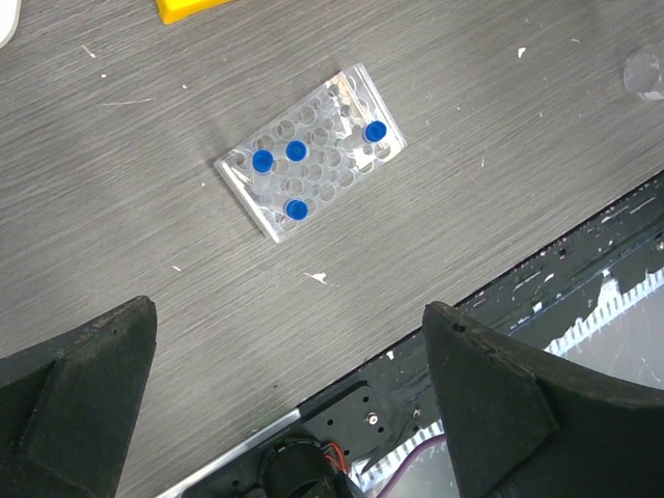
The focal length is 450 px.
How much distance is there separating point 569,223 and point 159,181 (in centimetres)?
41.4

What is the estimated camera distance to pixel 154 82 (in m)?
0.316

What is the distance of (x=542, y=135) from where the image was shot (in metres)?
0.457

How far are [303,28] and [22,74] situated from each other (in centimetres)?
20.5

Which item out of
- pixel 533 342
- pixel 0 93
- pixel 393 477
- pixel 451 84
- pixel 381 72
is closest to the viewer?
pixel 0 93

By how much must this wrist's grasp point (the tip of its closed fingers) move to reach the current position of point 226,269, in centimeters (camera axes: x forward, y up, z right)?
(21.5, 0.2, -7.2)

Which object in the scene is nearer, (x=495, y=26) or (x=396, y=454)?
(x=495, y=26)

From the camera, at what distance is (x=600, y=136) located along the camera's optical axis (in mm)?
486

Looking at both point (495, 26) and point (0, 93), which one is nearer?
point (0, 93)

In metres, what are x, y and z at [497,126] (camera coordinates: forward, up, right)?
(0.436, 0.116, 0.155)

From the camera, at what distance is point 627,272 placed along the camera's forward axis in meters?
0.536

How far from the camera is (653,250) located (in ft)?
1.791

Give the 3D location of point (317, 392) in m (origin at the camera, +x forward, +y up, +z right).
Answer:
(0.421, -0.135, -0.014)

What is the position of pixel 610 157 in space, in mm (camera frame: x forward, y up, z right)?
(496, 97, 293)

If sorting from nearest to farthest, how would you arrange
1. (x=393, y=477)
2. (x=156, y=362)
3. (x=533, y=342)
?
(x=156, y=362), (x=393, y=477), (x=533, y=342)

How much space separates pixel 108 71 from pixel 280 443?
0.337 m

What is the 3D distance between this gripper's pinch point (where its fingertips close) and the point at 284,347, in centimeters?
25.9

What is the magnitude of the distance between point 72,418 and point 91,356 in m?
0.014

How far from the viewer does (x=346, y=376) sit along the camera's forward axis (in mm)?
428

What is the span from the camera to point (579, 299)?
51.7cm

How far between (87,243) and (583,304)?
508 millimetres

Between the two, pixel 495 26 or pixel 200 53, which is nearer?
pixel 200 53

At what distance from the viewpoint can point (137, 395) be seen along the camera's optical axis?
12.7 cm

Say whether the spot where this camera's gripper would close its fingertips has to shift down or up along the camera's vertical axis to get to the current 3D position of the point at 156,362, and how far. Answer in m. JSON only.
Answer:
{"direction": "down", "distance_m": 0.074}

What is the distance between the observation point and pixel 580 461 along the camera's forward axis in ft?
0.231

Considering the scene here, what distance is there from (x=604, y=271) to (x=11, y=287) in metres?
0.577

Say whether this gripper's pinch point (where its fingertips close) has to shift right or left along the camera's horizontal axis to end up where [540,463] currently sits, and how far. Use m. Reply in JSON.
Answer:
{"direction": "right", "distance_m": 0.051}
